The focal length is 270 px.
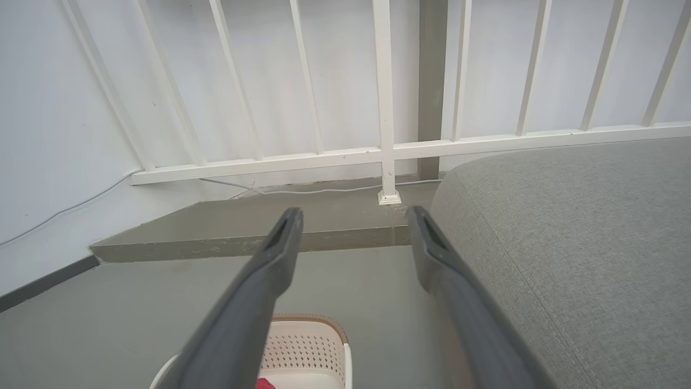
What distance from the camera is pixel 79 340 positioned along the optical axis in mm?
631

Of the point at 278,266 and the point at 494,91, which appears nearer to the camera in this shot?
the point at 278,266

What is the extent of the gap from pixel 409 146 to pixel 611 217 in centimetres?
55.1

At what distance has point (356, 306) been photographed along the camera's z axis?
63.2cm

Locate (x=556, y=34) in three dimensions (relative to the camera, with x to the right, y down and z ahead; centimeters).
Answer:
(68.7, -51.6, 82.1)

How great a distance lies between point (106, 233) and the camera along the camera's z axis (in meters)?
0.885

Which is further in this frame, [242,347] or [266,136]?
[266,136]

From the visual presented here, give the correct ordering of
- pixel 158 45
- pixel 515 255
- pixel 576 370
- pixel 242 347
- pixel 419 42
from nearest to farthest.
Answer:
1. pixel 242 347
2. pixel 576 370
3. pixel 515 255
4. pixel 158 45
5. pixel 419 42

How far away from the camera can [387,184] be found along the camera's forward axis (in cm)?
85.4

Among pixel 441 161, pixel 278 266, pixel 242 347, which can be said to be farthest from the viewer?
pixel 441 161

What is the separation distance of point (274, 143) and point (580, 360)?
3.403 feet

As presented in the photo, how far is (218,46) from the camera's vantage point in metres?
0.897

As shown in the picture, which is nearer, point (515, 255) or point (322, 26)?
point (515, 255)

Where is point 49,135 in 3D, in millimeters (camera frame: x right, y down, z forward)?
(-839, -168, 715)

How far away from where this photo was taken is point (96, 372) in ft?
1.821

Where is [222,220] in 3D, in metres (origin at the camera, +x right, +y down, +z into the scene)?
(-0.416, 0.091, 0.908)

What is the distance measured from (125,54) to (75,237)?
605mm

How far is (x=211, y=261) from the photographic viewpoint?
2.763ft

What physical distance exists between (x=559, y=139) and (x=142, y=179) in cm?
130.1

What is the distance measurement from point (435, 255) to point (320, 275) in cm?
68.7

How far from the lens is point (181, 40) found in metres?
0.860

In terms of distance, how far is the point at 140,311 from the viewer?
696 millimetres

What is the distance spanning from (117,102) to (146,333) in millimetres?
650
